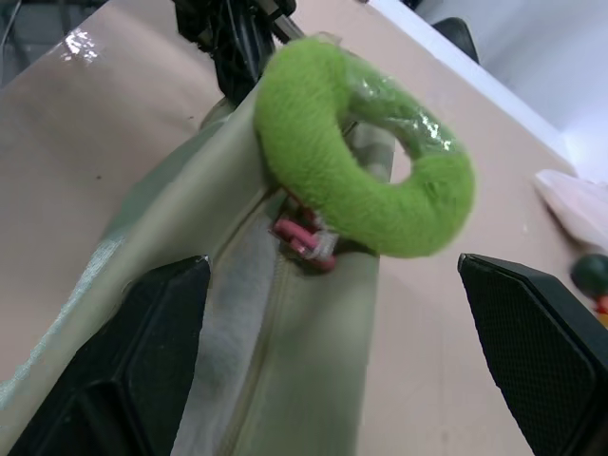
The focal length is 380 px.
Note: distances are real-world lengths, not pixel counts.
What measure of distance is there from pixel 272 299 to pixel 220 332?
21 millimetres

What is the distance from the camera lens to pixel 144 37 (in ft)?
1.031

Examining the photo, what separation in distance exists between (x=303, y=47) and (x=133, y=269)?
0.080m

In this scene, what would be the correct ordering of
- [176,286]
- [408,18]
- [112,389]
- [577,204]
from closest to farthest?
[112,389]
[176,286]
[577,204]
[408,18]

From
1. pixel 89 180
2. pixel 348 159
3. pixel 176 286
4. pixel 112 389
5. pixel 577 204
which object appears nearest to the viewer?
pixel 112 389

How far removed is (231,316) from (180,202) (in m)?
0.048

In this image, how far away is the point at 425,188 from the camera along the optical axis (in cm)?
11.9

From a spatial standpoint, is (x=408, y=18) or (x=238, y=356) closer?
(x=238, y=356)

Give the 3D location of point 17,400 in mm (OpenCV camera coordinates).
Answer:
(-57, 35, 75)

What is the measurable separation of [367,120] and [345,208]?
34mm

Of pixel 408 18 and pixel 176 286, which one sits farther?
pixel 408 18

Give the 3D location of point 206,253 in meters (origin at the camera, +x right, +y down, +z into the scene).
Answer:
(-0.026, 0.007, 0.103)

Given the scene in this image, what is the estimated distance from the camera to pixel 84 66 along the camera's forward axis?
269 millimetres

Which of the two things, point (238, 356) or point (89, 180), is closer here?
point (238, 356)

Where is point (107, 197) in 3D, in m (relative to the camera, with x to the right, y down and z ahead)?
(-0.119, -0.019, 0.230)

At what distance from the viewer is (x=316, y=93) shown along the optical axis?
0.363ft

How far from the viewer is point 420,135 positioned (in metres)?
0.123

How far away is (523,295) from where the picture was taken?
0.239ft

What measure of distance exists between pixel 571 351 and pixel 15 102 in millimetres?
296

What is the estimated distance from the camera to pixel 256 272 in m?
0.129

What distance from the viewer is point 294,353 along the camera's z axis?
0.393 ft

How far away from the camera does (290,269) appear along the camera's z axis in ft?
0.436

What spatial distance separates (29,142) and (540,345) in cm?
26.8
